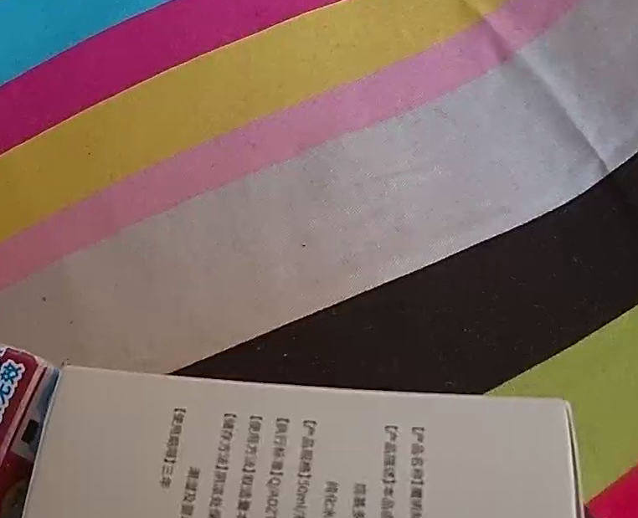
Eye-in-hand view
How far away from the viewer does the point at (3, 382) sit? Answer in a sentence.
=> The estimated depth of the point at (3, 382) from the camera is 3.8 inches.
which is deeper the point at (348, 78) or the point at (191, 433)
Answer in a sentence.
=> Looking at the point at (348, 78) and the point at (191, 433), the one further back is the point at (348, 78).
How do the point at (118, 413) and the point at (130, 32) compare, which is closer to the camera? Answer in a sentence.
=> Out of the point at (118, 413) and the point at (130, 32), closest to the camera is the point at (118, 413).
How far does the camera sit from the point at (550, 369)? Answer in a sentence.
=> The point at (550, 369) has a depth from the camera of 5.5 inches.
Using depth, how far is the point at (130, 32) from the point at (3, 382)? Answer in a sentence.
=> A string stretched from the point at (130, 32) to the point at (3, 382) would measure 7.0 inches.
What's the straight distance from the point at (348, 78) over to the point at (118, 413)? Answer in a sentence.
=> The segment joining the point at (348, 78) and the point at (118, 413) has a length of 6.2 inches.
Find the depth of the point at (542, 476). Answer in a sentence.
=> The range from the camera to the point at (542, 476) is 2.8 inches.
